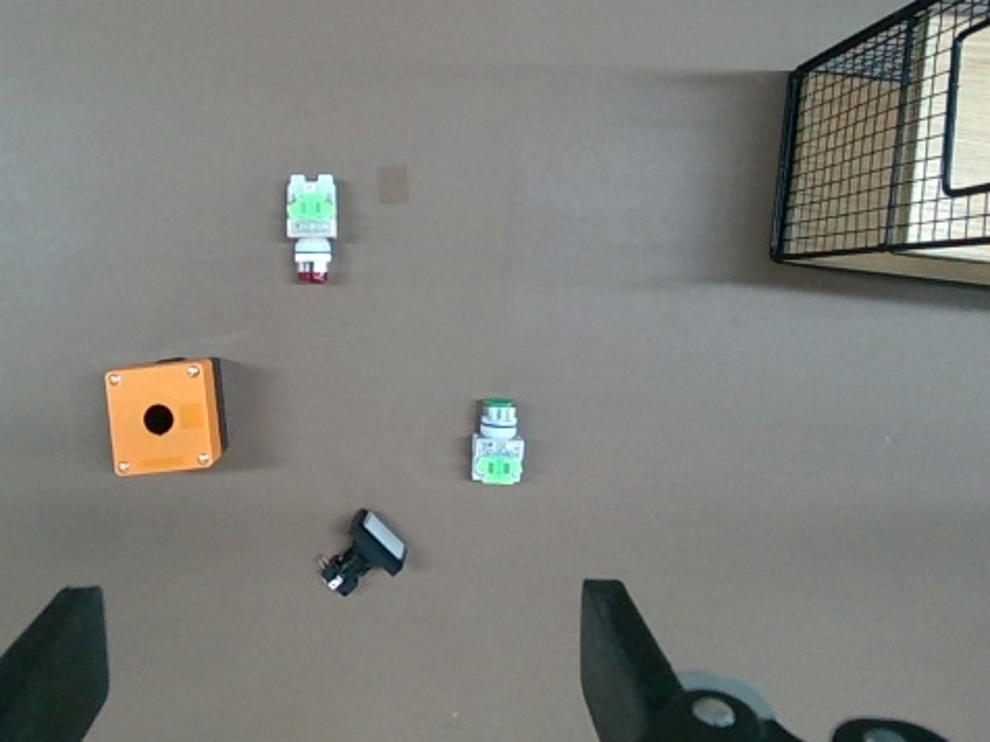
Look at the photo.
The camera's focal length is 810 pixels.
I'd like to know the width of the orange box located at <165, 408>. About 3 in.
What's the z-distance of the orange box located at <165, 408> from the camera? The orange box located at <165, 408> sits about 23 in away.
